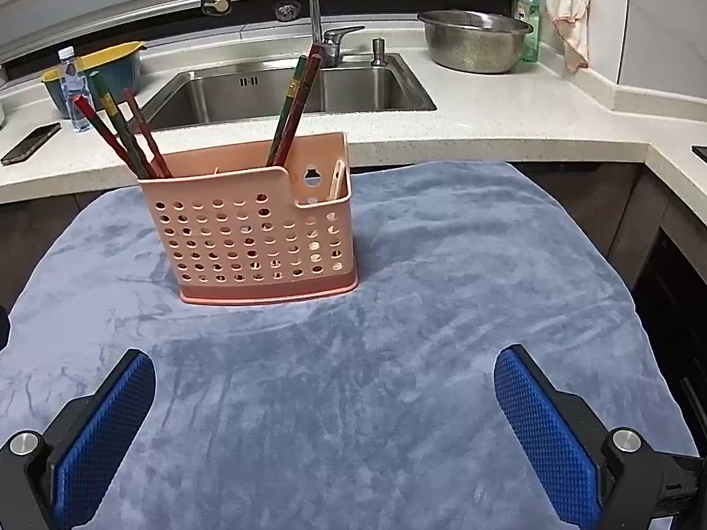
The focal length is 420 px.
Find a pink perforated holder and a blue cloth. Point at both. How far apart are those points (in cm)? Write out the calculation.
Pink perforated holder: pixel (245, 235), depth ≈ 36.8 cm
Blue cloth: pixel (324, 486), depth ≈ 25.8 cm
Difference in the image plane ≈ 18.9 cm
Depth difference = 36.8 − 25.8 = 11.0 cm
Total distance = √(difference in the image plane² + depth difference²) = √(18.9² + 11.0²) = 21.9 cm
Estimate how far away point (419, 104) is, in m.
0.71
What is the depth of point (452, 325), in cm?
36.0
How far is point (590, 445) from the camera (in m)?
0.06
